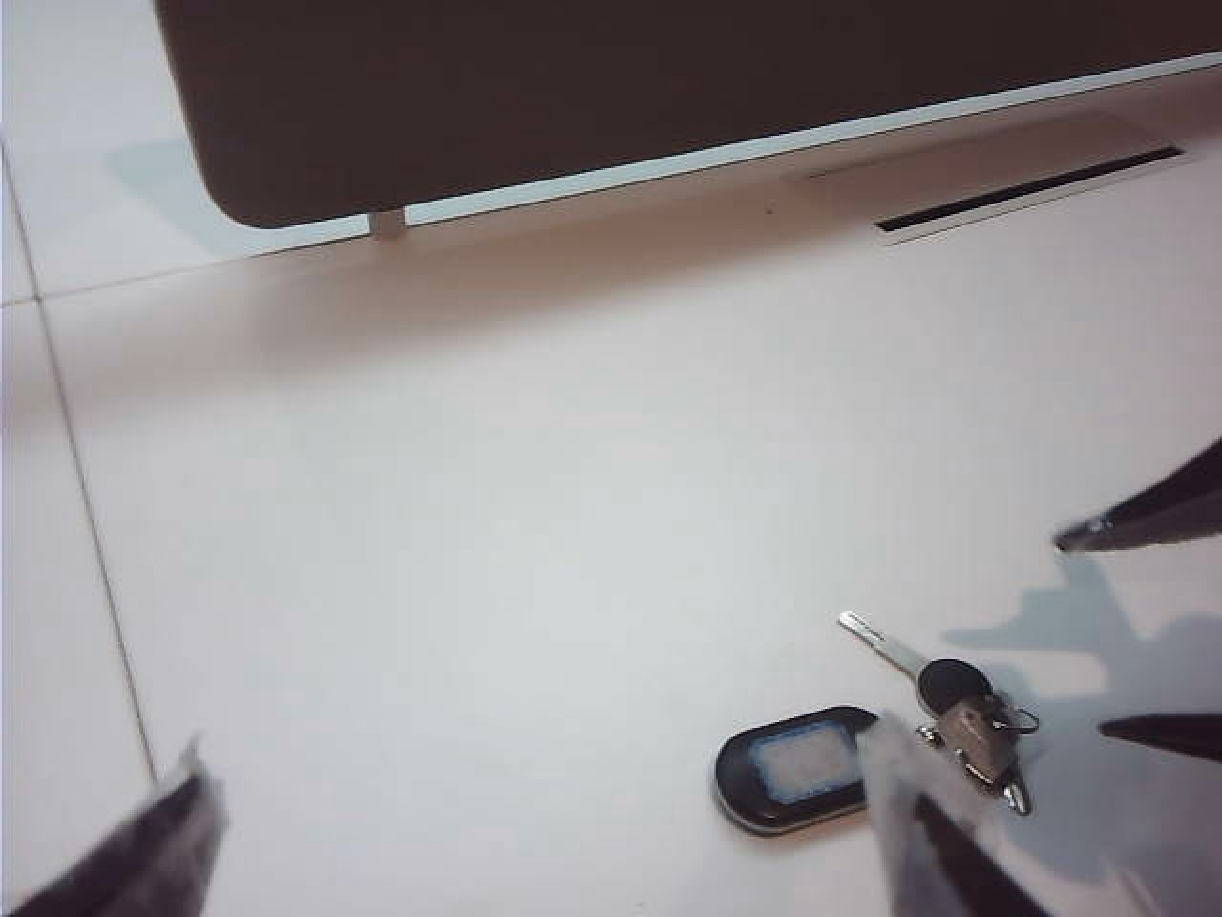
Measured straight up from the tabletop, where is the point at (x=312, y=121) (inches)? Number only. 3.3
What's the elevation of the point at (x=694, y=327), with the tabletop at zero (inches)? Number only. 0.0
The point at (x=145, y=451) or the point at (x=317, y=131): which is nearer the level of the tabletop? point at (x=145, y=451)
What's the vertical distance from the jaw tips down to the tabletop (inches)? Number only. 7.8
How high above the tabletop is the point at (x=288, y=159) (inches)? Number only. 2.5
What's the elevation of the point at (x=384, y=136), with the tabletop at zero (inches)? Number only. 2.8
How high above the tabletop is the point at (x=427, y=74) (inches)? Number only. 4.1
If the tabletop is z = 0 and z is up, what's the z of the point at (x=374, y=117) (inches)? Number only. 3.3
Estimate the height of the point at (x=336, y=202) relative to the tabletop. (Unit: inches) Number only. 1.3
